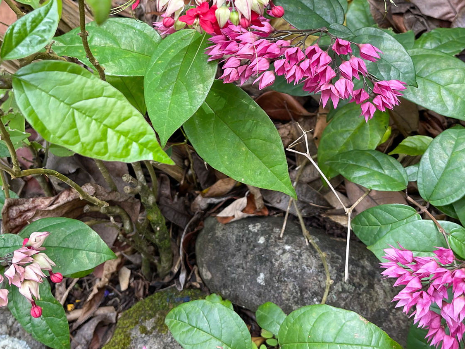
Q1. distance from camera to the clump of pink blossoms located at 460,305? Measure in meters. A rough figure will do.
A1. around 0.45m

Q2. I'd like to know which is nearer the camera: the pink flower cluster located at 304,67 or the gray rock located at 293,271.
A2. the pink flower cluster

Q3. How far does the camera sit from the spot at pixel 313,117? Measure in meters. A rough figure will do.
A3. around 0.66m

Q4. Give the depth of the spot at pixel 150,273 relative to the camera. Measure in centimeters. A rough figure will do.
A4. around 65cm

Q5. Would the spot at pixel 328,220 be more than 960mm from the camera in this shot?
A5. no

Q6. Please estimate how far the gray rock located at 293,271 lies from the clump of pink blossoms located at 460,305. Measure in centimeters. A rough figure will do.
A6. around 18cm

